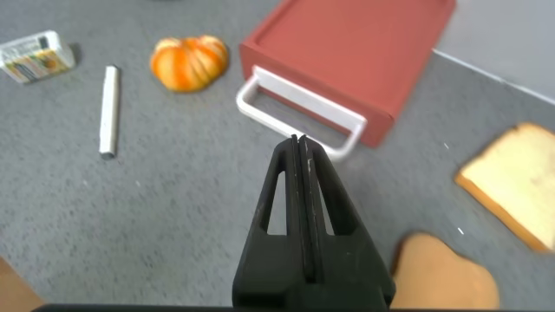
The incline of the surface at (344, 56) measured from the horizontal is 2°.
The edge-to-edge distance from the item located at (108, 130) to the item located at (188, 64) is 5 cm.
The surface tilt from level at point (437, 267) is 1°.
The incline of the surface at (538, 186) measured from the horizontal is 1°.
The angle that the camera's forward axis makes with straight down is 26°.
